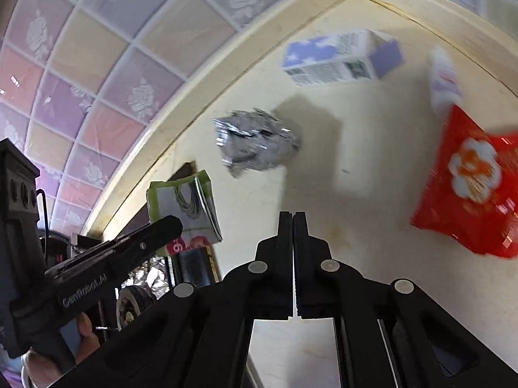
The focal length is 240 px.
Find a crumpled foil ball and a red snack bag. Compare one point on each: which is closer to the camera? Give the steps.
Crumpled foil ball: pixel (256, 144), depth ≈ 19.7 cm
Red snack bag: pixel (488, 183), depth ≈ 10.8 cm
Comparison: 10.8 < 19.7
Answer: red snack bag
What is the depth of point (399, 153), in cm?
17.0
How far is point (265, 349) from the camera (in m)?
0.166
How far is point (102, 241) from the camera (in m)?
0.413
